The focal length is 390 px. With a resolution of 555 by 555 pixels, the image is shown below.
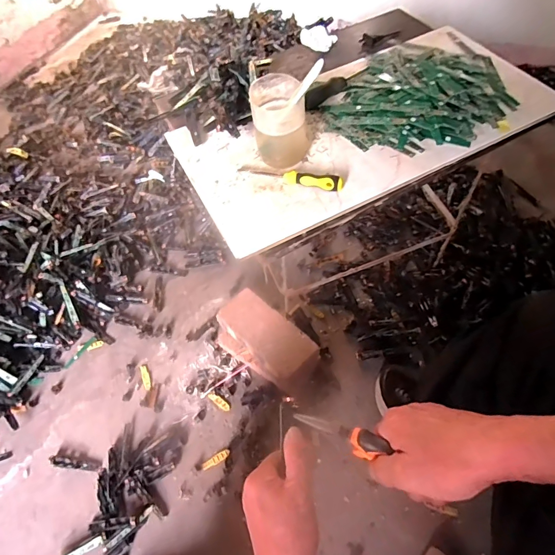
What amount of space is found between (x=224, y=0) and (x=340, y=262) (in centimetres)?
116.8

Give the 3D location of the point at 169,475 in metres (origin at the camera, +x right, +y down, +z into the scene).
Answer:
(-0.213, 0.388, 0.768)

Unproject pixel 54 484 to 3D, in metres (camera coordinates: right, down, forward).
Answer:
(-0.439, 0.407, 0.770)

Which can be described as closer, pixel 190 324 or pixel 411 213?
pixel 190 324

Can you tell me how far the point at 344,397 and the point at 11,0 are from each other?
168.7 cm

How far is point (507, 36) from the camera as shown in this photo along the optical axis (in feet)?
3.931

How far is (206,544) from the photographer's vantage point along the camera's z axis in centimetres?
70.8

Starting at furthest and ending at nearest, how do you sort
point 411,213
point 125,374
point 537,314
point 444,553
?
1. point 411,213
2. point 125,374
3. point 444,553
4. point 537,314

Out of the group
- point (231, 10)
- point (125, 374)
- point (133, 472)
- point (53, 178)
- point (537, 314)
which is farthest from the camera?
point (231, 10)

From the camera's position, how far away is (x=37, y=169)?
120.8 cm

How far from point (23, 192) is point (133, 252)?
1.424 ft

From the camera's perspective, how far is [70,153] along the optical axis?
4.104 feet

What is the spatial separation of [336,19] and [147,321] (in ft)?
3.940

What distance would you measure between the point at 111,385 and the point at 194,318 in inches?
9.19

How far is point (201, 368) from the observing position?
883 mm

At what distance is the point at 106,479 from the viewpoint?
29.59 inches

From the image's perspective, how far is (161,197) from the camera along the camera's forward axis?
1.100 metres

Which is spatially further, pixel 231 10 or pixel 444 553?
pixel 231 10

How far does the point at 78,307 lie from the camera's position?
3.063 ft

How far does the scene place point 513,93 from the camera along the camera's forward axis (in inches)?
24.65

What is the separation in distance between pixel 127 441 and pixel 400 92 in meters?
0.814

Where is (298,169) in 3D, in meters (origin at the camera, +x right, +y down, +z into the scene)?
(0.031, -0.161, 0.580)

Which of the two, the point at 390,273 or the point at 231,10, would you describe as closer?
the point at 390,273
